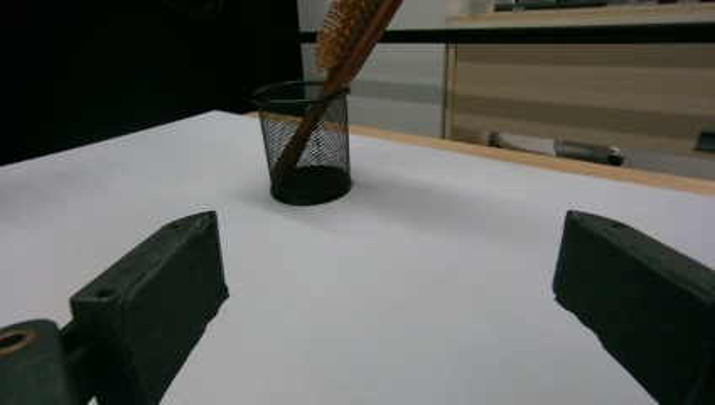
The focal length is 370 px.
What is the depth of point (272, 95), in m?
0.351
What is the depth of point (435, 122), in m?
1.520
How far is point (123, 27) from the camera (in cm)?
127.1
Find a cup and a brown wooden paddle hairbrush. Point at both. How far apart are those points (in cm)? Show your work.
Cup: pixel (304, 117), depth ≈ 30.3 cm
Brown wooden paddle hairbrush: pixel (358, 19), depth ≈ 28.2 cm
Difference in the image plane ≈ 8.4 cm
Depth difference = 30.3 − 28.2 = 2.1 cm
Total distance = √(difference in the image plane² + depth difference²) = √(8.4² + 2.1²) = 8.7 cm
